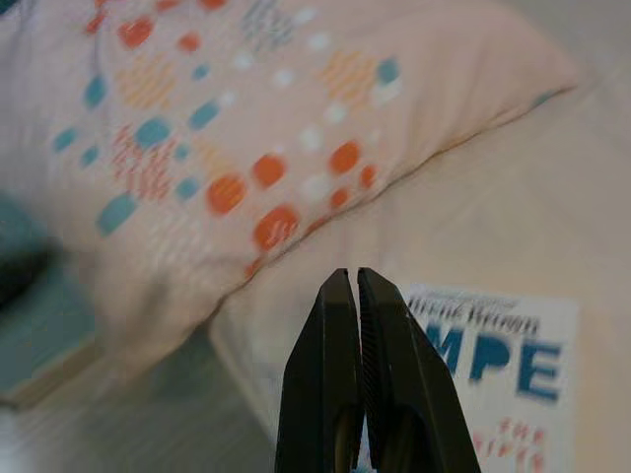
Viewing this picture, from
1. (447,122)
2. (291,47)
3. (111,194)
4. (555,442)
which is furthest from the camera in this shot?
(447,122)

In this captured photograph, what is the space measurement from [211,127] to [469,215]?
25.9cm

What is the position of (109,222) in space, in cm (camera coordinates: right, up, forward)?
(-16.8, 0.9, 32.7)

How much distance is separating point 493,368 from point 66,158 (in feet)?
1.26

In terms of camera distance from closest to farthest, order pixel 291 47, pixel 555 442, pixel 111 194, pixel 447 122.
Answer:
pixel 555 442
pixel 111 194
pixel 291 47
pixel 447 122

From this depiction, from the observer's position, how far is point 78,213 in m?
0.33

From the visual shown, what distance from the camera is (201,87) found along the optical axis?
0.35 meters

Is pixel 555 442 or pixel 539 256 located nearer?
pixel 555 442

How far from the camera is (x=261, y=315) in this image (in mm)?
359

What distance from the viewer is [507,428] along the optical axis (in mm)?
271

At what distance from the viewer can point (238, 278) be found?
369 mm

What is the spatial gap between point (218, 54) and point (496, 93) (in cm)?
30.9

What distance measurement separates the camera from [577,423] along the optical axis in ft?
0.88

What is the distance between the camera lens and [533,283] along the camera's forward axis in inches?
13.30

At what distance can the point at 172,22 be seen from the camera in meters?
0.38

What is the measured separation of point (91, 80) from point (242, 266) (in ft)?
0.70

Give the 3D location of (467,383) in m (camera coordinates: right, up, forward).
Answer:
(0.111, -0.110, 0.292)

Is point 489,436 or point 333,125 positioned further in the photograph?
point 333,125

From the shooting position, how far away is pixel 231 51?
0.37 m

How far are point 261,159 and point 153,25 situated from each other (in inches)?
6.68

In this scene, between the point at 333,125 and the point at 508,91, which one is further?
the point at 508,91

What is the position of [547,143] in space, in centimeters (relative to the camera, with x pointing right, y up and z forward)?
(26.2, 10.2, 44.9)

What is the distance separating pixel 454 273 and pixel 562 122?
0.849ft
